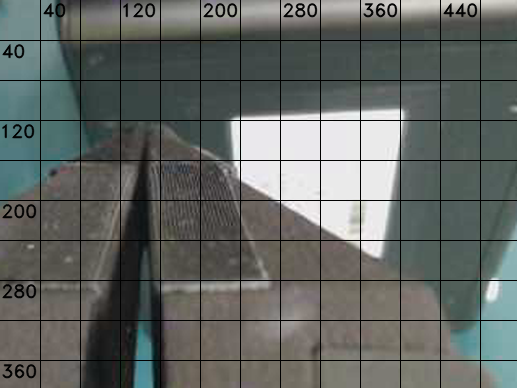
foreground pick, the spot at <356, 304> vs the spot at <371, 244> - the spot at <356, 304>
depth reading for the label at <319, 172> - 28 centimetres
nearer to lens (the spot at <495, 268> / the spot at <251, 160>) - the spot at <251, 160>
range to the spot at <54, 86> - 45 centimetres
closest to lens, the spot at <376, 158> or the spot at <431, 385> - the spot at <431, 385>
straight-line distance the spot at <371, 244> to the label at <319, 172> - 5 centimetres
